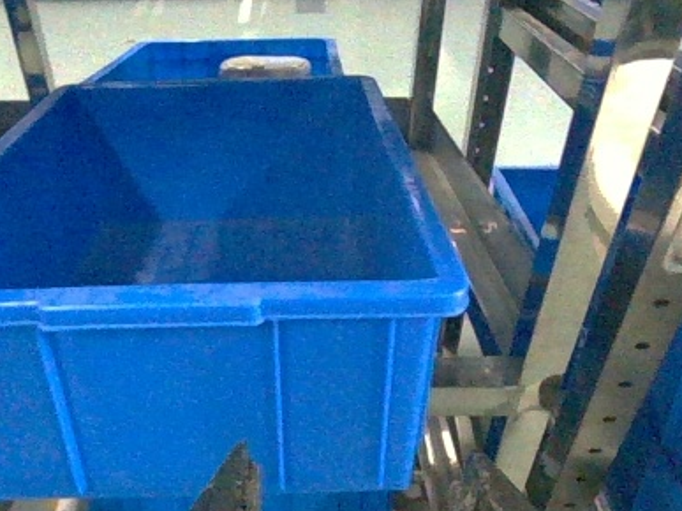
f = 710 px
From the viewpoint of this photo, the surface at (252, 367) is 40 cm away.
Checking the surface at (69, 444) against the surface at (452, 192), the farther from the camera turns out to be the surface at (452, 192).
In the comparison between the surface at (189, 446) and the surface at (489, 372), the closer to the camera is the surface at (189, 446).
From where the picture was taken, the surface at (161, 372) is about 40 cm away.
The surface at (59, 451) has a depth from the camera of 42 cm.
